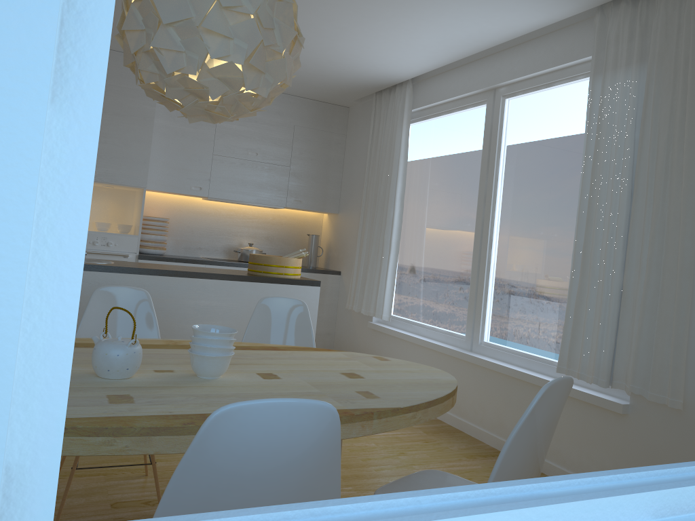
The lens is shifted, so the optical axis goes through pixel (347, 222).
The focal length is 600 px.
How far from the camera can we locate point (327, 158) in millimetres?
6351

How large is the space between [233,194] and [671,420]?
423 cm

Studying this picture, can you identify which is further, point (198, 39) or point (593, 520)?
point (198, 39)

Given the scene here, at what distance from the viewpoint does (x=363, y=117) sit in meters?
6.13

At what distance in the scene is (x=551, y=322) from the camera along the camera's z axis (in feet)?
12.2

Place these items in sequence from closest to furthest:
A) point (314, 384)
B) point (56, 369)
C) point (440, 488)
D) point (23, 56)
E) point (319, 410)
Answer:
point (23, 56) → point (56, 369) → point (440, 488) → point (319, 410) → point (314, 384)

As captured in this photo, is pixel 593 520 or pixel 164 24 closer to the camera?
pixel 593 520

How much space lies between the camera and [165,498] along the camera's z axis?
109cm

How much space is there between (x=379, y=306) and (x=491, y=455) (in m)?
1.76

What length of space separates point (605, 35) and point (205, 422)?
3247mm

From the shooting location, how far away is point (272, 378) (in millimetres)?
2046

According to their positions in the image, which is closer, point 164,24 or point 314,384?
point 164,24

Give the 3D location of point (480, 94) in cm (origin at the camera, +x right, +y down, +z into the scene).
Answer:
(101, -97, 454)

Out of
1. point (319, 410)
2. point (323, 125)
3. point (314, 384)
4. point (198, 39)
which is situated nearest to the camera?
point (319, 410)

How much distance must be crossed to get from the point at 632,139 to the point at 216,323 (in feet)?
8.67

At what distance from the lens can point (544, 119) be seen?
156 inches

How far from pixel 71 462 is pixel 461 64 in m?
3.73

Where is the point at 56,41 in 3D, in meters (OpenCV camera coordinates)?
(-0.16, -0.10, 0.34)

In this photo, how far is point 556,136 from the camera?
384cm

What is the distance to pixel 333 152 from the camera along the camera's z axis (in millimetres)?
6382

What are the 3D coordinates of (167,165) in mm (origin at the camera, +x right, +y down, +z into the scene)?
(-1687, -538, 5623)

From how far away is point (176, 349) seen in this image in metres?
2.39

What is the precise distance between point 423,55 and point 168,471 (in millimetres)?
3292
